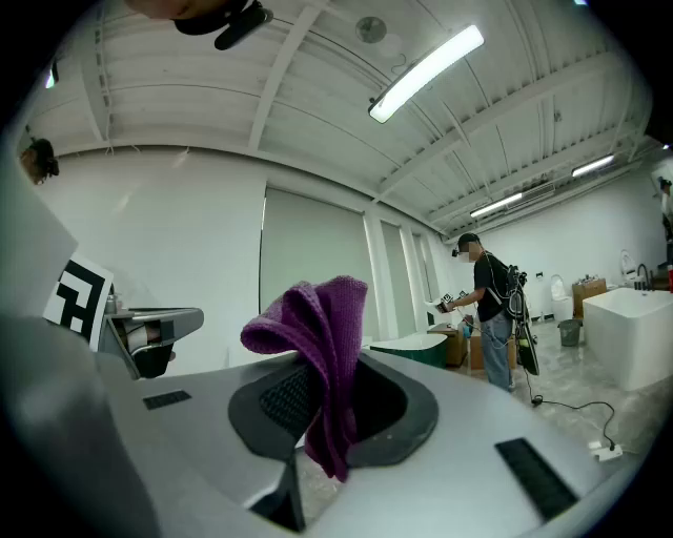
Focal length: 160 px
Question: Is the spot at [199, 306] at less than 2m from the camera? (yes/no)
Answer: Yes

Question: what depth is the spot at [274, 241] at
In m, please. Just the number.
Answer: 1.6

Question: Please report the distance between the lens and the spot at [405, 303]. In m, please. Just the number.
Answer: 2.6

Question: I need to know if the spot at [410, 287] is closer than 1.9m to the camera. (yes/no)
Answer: No

